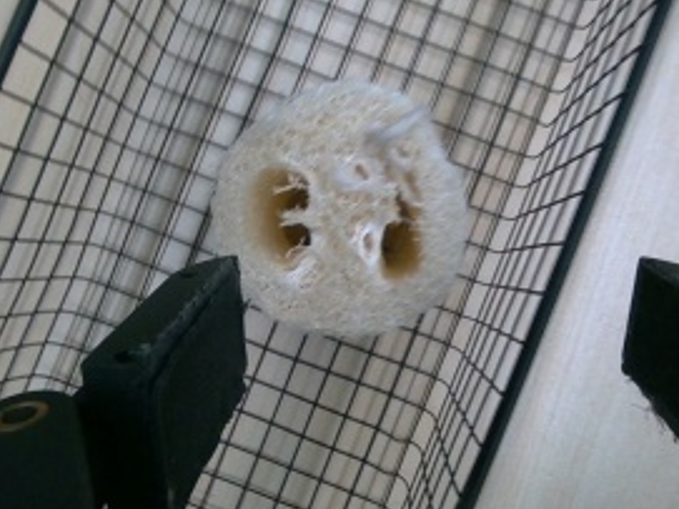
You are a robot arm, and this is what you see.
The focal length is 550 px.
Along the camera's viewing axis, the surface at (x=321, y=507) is 208 millimetres out.
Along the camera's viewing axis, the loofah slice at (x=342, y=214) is 127 millimetres out.
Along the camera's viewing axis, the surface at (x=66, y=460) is 57 millimetres out.
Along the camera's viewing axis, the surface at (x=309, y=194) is 129 millimetres out.
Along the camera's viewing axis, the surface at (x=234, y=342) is 93 millimetres out.
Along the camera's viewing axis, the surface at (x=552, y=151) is 202 millimetres out.
